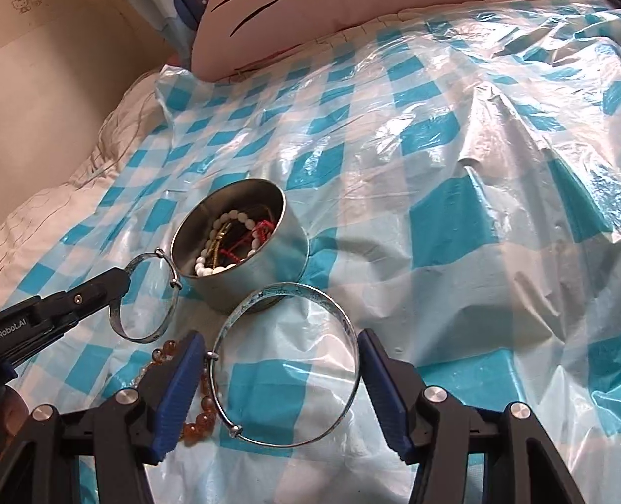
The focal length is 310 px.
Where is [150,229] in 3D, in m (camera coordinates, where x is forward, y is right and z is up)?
(0.361, -0.208, 0.031)

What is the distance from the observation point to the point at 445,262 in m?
0.155

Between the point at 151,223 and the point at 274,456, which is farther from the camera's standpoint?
the point at 151,223

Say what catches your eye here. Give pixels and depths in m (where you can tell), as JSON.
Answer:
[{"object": "round metal tin", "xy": [240, 251]}, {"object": "amber bead bracelet", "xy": [200, 417]}, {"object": "larger bangle", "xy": [287, 365]}, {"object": "blue-and-white checked plastic sheet", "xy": [478, 167], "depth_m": 0.171}]

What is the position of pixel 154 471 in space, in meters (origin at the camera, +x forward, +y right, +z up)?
(0.133, -0.092, -0.135)

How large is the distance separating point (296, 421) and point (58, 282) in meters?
0.394

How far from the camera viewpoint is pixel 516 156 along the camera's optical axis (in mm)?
165

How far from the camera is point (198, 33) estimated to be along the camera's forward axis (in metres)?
0.699

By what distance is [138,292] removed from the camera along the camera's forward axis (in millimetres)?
287

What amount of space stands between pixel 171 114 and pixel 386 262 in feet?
2.128

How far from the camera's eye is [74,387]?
21.3cm

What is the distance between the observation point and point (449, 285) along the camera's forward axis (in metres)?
0.146

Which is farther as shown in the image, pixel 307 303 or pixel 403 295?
pixel 307 303

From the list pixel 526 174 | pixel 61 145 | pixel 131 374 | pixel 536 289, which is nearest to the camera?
pixel 536 289

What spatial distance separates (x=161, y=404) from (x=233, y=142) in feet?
1.530

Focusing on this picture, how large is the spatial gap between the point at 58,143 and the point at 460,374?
104.4cm

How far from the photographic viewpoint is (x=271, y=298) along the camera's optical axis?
0.209 m

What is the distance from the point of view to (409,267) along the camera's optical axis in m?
0.169
